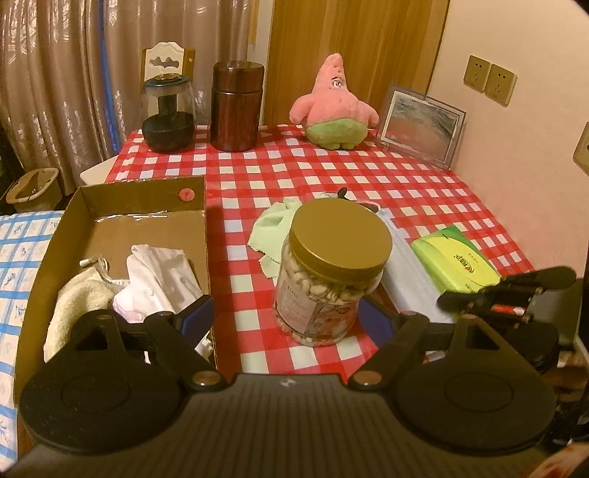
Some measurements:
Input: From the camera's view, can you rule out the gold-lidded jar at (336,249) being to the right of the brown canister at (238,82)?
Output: No.
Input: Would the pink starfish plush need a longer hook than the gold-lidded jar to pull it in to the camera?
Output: Yes.
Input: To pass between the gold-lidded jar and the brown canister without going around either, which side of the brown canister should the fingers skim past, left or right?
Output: Right.
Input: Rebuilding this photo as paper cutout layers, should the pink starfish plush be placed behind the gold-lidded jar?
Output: Yes.
